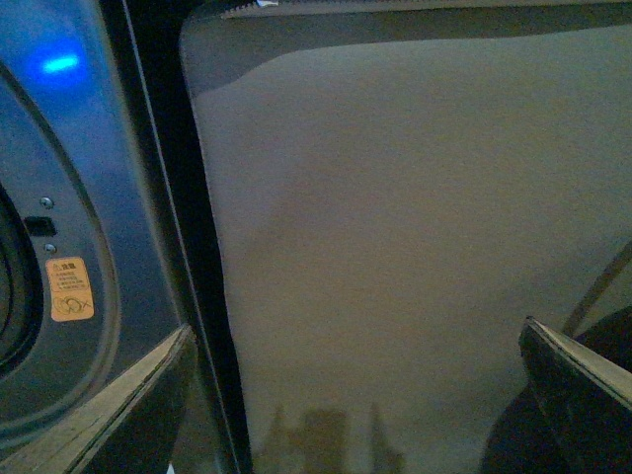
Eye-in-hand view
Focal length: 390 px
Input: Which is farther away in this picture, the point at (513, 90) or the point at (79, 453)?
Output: the point at (513, 90)
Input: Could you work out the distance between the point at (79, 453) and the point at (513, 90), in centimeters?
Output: 27.1 cm
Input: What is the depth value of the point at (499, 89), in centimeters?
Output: 24.0 cm
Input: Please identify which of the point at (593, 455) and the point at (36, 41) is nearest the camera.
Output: the point at (593, 455)
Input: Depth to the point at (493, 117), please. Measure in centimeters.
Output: 24.9 cm
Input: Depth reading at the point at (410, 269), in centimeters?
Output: 31.2 cm
